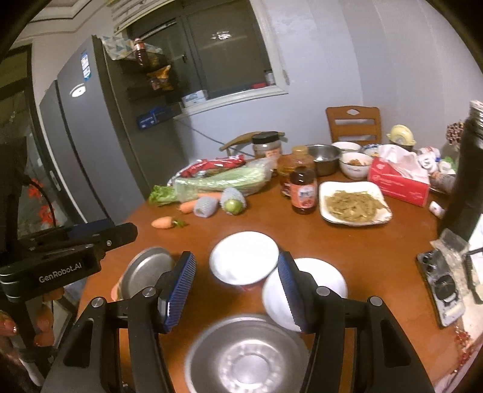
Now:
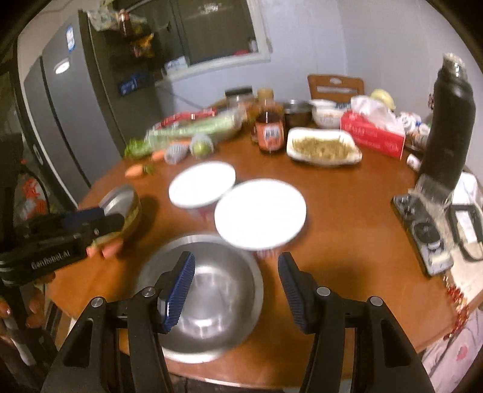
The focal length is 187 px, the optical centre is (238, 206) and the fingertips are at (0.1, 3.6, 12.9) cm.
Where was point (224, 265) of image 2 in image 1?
[269, 337]
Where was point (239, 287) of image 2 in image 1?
[285, 357]
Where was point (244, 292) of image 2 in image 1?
[290, 362]
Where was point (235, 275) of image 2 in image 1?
[281, 347]
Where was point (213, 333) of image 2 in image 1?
out of view
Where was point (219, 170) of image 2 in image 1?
[259, 242]
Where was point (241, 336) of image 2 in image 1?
out of view
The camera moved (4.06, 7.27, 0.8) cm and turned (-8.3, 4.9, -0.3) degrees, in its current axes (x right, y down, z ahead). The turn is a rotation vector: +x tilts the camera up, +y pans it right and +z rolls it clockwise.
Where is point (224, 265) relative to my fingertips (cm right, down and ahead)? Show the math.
Match in image 1: (269, 337)
Lens distortion: too large to triangulate
Estimated depth ≈ 21.1 cm
Right of the camera ≈ -1.6 cm
Down from the camera ≈ 6.9 cm
From the fingertips = (right, down, depth) - fingertips = (-1.6, 6.9, 21.1) - (0.1, 3.6, 12.9) = (-1.7, 3.3, 8.2) cm
Between the fingers? no
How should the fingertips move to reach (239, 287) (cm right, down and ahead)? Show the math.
Match in image 1: (285, 357)
Lens distortion: too large to triangulate
Estimated depth ≈ 19.5 cm
Right of the camera ≈ 0.1 cm
Down from the camera ≈ 9.0 cm
From the fingertips = (right, down, depth) - fingertips = (0.1, 9.0, 19.5) - (0.1, 3.6, 12.9) = (0.0, 5.4, 6.6) cm
Between the fingers? no
